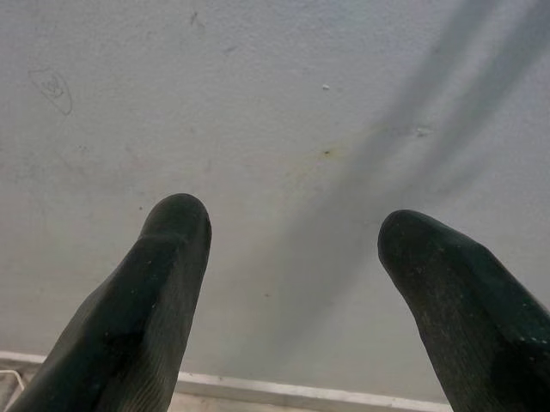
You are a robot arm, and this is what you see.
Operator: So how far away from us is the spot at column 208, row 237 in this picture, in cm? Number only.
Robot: 10.8
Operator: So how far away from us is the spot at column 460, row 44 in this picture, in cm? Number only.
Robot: 23.5
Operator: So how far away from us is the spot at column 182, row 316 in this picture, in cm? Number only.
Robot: 7.6
